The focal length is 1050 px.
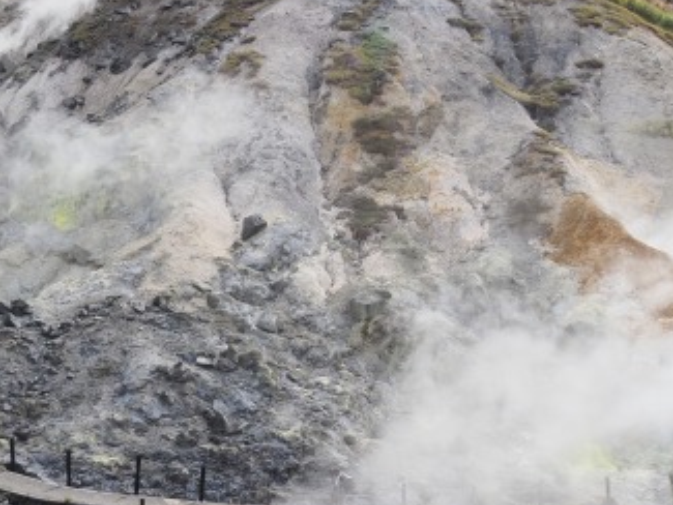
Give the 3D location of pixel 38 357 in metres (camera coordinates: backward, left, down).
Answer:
(-22.16, 6.48, 2.26)

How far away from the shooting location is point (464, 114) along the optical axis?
32.8 meters

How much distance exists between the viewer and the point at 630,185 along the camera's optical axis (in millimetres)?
30716

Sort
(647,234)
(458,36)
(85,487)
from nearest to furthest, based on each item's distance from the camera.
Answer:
(85,487) → (647,234) → (458,36)

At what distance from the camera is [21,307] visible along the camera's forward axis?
24004mm

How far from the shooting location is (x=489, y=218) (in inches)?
1139

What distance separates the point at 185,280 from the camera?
969 inches

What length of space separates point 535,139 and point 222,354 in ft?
43.8

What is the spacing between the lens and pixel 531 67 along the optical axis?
36105mm

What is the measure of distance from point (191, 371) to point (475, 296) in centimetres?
774

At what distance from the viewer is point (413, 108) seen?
32546 mm

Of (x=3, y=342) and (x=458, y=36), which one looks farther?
(x=458, y=36)

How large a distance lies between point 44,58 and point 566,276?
19983 mm

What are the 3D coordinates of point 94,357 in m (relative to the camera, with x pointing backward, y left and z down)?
(-22.04, 5.21, 2.24)

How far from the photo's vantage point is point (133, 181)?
2877 cm

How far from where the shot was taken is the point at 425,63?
34.4m

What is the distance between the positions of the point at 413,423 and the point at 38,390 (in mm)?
7908

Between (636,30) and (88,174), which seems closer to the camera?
(88,174)

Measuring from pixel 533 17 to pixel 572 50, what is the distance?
2.22 m

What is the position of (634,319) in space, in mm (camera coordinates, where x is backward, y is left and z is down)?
(-24823, -6813, 1584)

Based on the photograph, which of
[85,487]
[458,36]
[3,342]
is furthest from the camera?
[458,36]

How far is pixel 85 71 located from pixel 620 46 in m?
17.6

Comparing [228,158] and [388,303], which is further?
[228,158]
